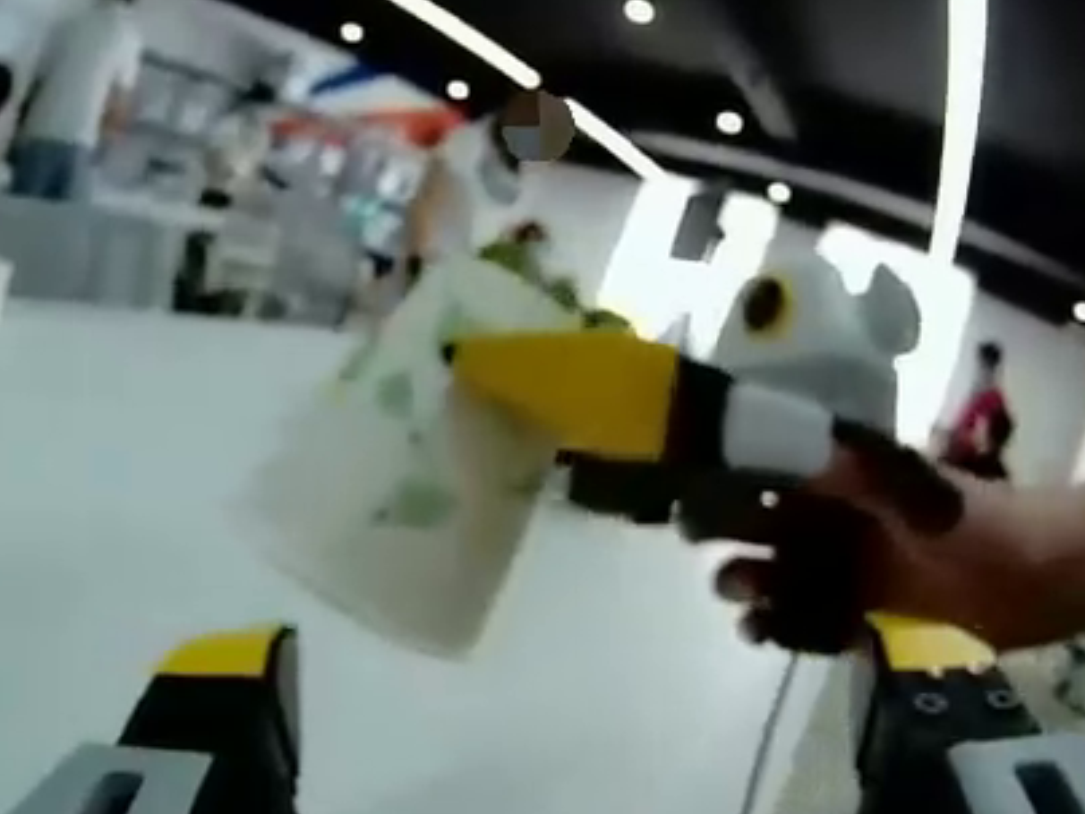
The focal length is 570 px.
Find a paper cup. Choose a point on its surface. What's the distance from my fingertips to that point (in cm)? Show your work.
Where the fingertips would meet: at (549, 608), depth ~ 12.4 cm
Paper cup: at (390, 498), depth ~ 11.7 cm
Ahead = object depth - fingertip depth = 11.7 - 12.4 = -0.7 cm
Right of the fingertips ~ -3.4 cm
Down from the fingertips ~ -2.7 cm
Straight-line distance = sqrt(ahead**2 + right**2 + down**2) = sqrt((-0.7)**2 + (-3.4)**2 + (-2.7)**2) = 4.4 cm
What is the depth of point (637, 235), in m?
5.769
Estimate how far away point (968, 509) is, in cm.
17.1
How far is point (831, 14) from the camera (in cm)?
229.4
